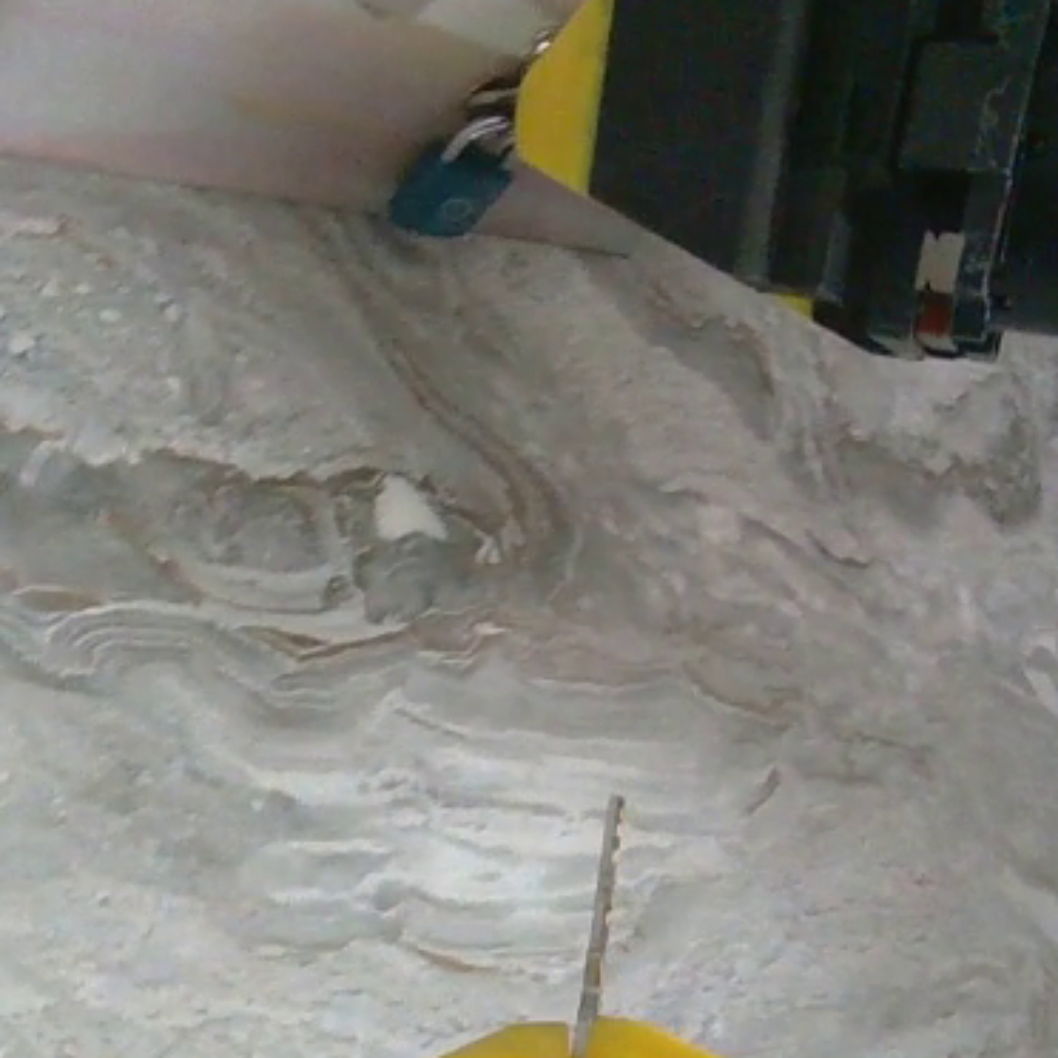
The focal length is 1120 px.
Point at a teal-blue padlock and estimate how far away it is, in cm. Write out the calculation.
Pixel: (459, 177)
Edge pixels: (424, 149), (490, 203)
Apparent size = √((490 - 424)² + (203 - 149)²) = 85 px
Actual size ≈ 2.2 cm
Distance = focal length · actual size / apparent size = 1120 · 2.2 / 85 = 29.0 cm
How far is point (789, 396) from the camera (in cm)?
44.5
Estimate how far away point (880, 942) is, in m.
0.38
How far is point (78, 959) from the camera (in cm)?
20.2
